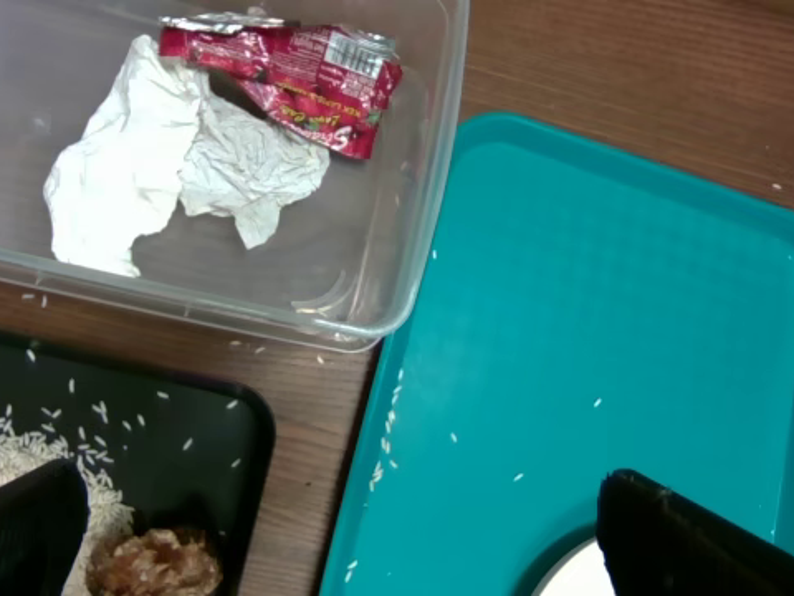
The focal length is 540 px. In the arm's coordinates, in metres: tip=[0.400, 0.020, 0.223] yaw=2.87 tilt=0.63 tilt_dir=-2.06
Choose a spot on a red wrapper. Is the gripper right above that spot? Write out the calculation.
Red wrapper: pixel (318, 73)
Spot straight below the gripper: (280, 415)
Error right in the picture ≈ 0.015 m
Error up in the picture ≈ 0.198 m
Picture right, in the arm's axes = (cos(yaw), sin(yaw)) = (cos(2.87), sin(2.87)) = (-0.963, 0.268)
Picture up, in the arm's axes = (-sin(yaw), cos(yaw)) = (-0.268, -0.963)
Move = error right × picture right + error up × picture up = 0.015 × (-0.963, 0.268) + 0.198 × (-0.268, -0.963) = (-0.068, -0.187) m
New position = tip + move = (0.400, 0.020) + (-0.068, -0.187) = (0.332, -0.167) m
Distance to move = √((-0.068)² + (-0.187)²) = 0.199 m
Lined up (within 0.02 m)? 0.199 ≥ 0.02, so no
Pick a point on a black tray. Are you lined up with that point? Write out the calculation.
Black tray: pixel (186, 489)
Spot straight below the gripper: (280, 415)
Error right in the picture ≈ -0.052 m
Error up in the picture ≈ -0.041 m
Picture right, in the arm's axes = (cos(yaw), sin(yaw)) = (cos(2.87), sin(2.87)) = (-0.963, 0.268)
Picture up, in the arm's axes = (-sin(yaw), cos(yaw)) = (-0.268, -0.963)
Move = error right × picture right + error up × picture up = -0.052 × (-0.963, 0.268) + (-0.041) × (-0.268, -0.963) = (0.061, 0.026) m
New position = tip + move = (0.400, 0.020) + (0.061, 0.026) = (0.461, 0.046) m
Distance to move = √(0.061² + 0.026²) = 0.066 m
Lined up (within 0.02 m)? 0.066 ≥ 0.02, so no
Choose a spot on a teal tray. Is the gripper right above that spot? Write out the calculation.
Teal tray: pixel (619, 338)
Spot straight below the gripper: (280, 415)
Error right in the picture ≈ 0.221 m
Error up in the picture ≈ 0.049 m
Picture right, in the arm's axes = (cos(yaw), sin(yaw)) = (cos(2.87), sin(2.87)) = (-0.963, 0.268)
Picture up, in the arm's axes = (-sin(yaw), cos(yaw)) = (-0.268, -0.963)
Move = error right × picture right + error up × picture up = 0.221 × (-0.963, 0.268) + 0.049 × (-0.268, -0.963) = (-0.226, 0.012) m
New position = tip + move = (0.400, 0.020) + (-0.226, 0.012) = (0.174, 0.032) m
Distance to move = √((-0.226)² + 0.012²) = 0.226 m
Lined up (within 0.02 m)? 0.226 ≥ 0.02, so no
